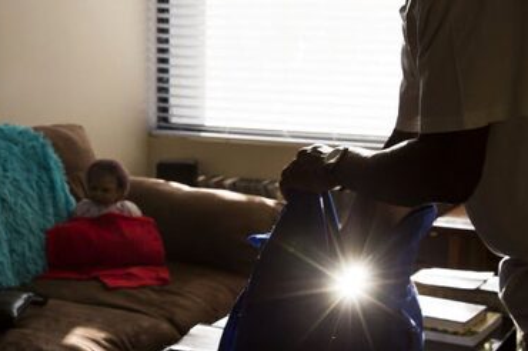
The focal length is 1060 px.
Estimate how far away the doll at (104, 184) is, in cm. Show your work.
Edge pixels: (74, 214), (142, 214)
Actual size: about 21.2 cm
Size in pixels = 142 - 74 = 68 px
Depth = focal length * actual size / size in pixels = 1060 * 21.2 / 68 = 330.5 cm
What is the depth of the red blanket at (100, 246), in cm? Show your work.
Edge pixels: (45, 251), (165, 251)
Actual size: about 36.5 cm
Size in pixels = 165 - 45 = 120 px
Depth = focal length * actual size / size in pixels = 1060 * 36.5 / 120 = 322.4 cm
